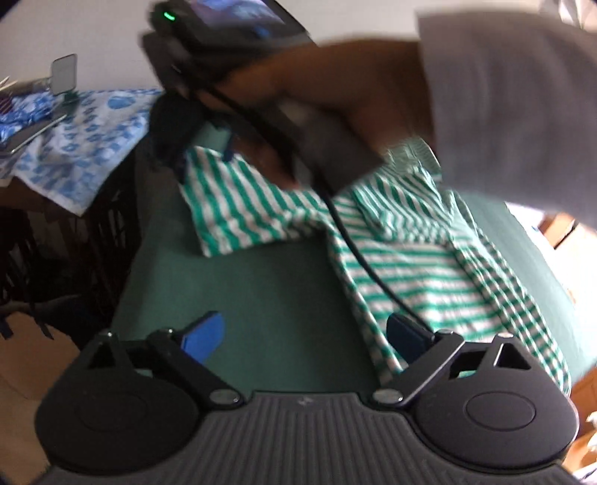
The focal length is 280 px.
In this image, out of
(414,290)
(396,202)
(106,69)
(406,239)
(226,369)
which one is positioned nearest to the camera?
(226,369)

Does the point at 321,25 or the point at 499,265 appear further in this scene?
the point at 321,25

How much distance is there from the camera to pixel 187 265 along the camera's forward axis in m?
0.19

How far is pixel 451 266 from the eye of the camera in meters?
0.29

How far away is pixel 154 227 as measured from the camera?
21.8 centimetres

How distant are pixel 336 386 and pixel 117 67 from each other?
80.7cm

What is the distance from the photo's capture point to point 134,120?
0.36 meters

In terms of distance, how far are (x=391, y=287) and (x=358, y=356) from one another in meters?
0.08

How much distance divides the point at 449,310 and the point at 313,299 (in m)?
0.14

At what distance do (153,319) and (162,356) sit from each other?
0.324 feet

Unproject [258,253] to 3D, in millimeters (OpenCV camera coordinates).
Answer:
(-38, 3, 223)

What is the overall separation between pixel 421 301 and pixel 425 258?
6.9 centimetres

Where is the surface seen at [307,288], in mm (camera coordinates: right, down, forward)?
(1, 30, 212)

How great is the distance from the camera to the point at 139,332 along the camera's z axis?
145 millimetres

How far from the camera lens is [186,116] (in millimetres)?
152

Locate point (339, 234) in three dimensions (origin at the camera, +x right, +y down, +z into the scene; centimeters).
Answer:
(3.0, -1.4, 24.6)

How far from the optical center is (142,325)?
14.9 cm

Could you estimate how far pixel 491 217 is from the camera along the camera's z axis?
1.593 feet

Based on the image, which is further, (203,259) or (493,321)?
(493,321)

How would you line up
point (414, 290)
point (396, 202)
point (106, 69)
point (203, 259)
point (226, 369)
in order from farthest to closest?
1. point (106, 69)
2. point (396, 202)
3. point (414, 290)
4. point (203, 259)
5. point (226, 369)

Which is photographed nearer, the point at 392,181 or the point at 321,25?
the point at 392,181

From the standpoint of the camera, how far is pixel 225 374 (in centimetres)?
14.5

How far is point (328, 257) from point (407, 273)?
0.268 ft
